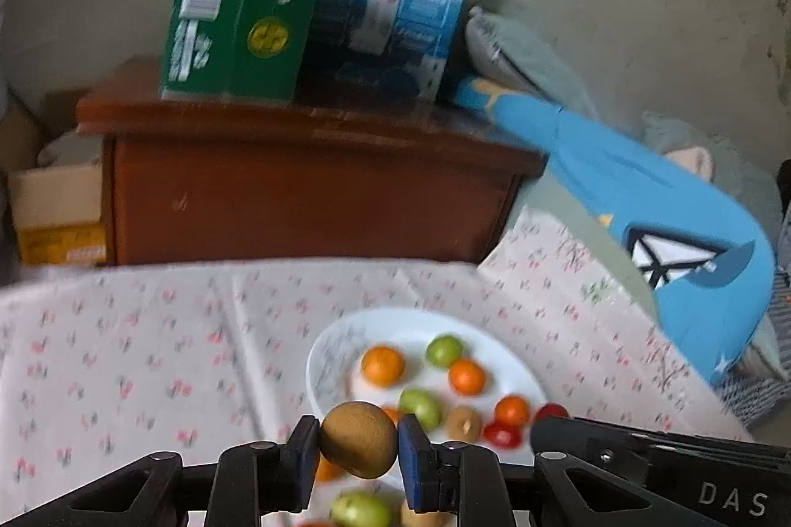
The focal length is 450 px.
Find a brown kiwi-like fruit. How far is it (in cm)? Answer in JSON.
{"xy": [360, 438], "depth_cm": 14.3}
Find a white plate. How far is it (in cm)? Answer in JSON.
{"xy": [336, 380], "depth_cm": 34.3}
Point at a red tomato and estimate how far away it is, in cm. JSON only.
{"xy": [501, 435], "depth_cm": 32.0}
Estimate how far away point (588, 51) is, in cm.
82.0
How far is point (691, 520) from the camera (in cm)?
5.9
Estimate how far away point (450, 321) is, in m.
0.434
